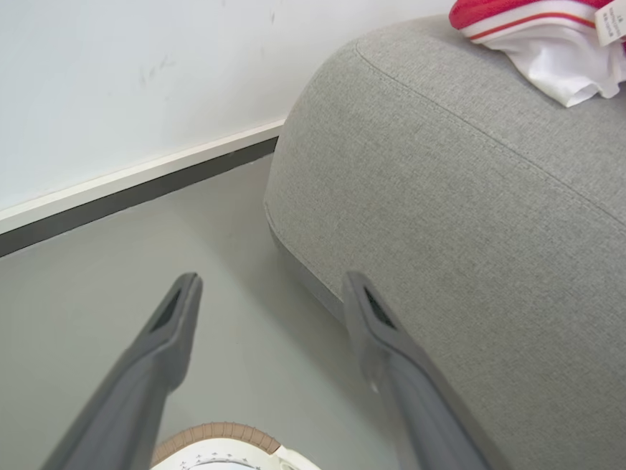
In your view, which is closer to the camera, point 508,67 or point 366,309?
point 366,309

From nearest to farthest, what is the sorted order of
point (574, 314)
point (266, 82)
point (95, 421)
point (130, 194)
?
point (95, 421), point (574, 314), point (130, 194), point (266, 82)

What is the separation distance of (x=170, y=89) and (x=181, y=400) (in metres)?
0.407

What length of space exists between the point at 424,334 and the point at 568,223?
149mm

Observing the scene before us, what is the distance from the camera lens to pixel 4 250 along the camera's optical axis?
0.415 meters

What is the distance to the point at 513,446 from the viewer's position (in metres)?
0.327

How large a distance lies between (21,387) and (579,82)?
594 mm

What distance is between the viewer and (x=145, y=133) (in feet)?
1.602

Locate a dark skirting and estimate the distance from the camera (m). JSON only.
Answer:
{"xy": [24, 237], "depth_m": 0.428}

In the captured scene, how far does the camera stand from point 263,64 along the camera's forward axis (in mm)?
576

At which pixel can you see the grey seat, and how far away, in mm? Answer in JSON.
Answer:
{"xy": [486, 218], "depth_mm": 280}

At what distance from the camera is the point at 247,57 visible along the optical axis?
541 mm

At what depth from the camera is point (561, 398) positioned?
0.921 feet

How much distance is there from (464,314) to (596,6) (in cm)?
24.7

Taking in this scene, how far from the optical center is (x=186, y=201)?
58.8 centimetres

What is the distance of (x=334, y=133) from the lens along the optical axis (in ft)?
1.105

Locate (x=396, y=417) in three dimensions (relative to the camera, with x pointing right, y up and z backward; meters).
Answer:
(0.017, -0.037, -0.072)

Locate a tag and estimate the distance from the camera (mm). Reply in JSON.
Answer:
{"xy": [621, 19], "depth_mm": 275}

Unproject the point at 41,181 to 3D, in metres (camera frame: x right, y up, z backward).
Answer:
(-0.345, 0.071, -0.408)

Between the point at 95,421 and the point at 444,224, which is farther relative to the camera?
the point at 444,224
